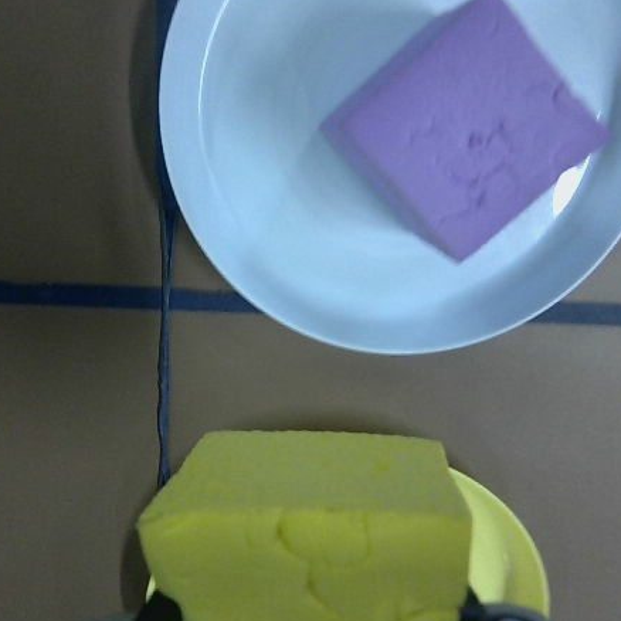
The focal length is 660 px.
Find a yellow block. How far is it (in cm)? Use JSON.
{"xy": [315, 555], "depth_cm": 11.8}
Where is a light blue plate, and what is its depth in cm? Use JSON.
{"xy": [270, 234], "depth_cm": 27.8}
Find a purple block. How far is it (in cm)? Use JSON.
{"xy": [462, 125], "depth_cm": 21.3}
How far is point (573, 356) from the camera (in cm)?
30.2
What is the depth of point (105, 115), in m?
0.270
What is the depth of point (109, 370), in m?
0.304
